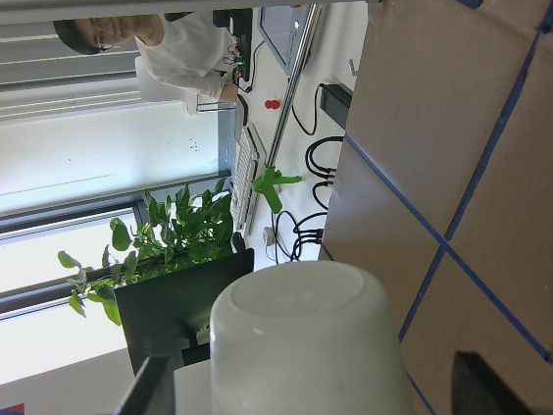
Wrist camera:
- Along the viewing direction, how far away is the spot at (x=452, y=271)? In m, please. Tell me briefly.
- 0.530 meters or so.
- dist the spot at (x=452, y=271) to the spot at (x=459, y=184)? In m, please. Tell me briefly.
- Around 0.106 meters, point to point.
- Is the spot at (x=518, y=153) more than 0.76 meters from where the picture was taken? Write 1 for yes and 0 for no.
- 0
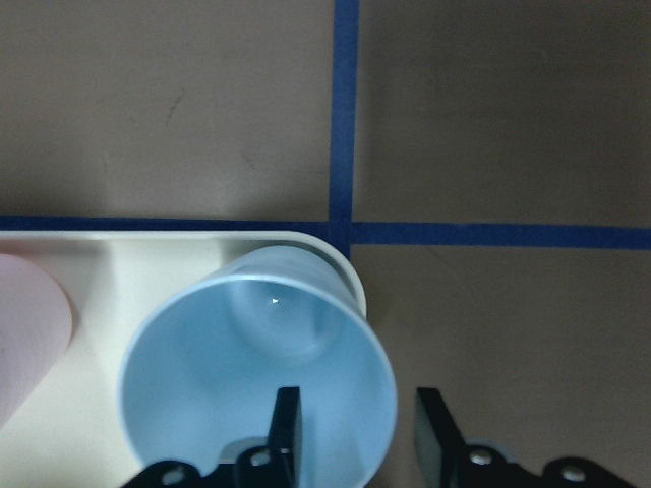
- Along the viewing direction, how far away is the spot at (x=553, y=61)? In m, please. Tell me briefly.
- 0.190 meters or so.
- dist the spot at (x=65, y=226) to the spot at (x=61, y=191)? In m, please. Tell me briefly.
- Around 0.015 meters, point to point.
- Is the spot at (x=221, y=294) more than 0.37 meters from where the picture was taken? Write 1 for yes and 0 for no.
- 0
